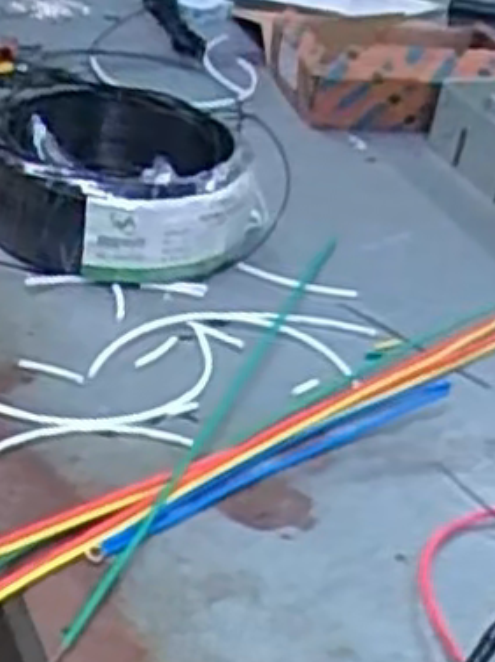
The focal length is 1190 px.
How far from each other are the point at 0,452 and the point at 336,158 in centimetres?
52.3

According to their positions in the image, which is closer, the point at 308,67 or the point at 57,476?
the point at 57,476

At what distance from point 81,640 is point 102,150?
0.450 meters

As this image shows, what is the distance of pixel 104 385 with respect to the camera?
26.93 inches

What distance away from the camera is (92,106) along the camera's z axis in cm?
88.7

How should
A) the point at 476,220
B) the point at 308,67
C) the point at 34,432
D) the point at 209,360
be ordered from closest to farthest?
the point at 34,432
the point at 209,360
the point at 476,220
the point at 308,67

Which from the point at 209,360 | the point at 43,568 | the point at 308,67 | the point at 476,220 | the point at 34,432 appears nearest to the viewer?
the point at 43,568

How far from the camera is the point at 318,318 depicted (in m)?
0.792

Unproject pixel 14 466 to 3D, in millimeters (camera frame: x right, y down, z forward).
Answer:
(-124, 72, 623)

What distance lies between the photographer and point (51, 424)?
650mm

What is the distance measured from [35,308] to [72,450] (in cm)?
13.7

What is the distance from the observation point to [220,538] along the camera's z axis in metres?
0.607

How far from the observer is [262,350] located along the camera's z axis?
0.755 m

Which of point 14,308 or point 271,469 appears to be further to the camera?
point 14,308

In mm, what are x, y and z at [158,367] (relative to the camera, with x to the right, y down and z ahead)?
(-53, 22, 714)

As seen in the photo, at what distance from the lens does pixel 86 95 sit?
88.8cm

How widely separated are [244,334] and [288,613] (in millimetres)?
234

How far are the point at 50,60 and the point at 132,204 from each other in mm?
348

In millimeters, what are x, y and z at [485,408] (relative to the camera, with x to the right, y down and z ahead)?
(142, 47, 734)

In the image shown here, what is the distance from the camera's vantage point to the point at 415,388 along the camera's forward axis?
0.738 meters

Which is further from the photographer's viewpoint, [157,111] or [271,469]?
[157,111]

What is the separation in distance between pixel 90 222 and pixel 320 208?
12.27 inches

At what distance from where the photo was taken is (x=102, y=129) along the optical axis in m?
0.882
